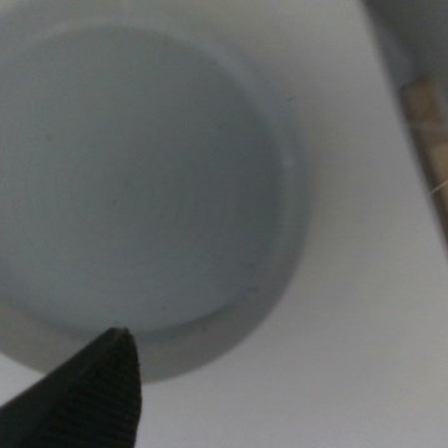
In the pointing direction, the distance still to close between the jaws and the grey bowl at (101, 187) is 0.158 metres.
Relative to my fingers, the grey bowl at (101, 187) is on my left.
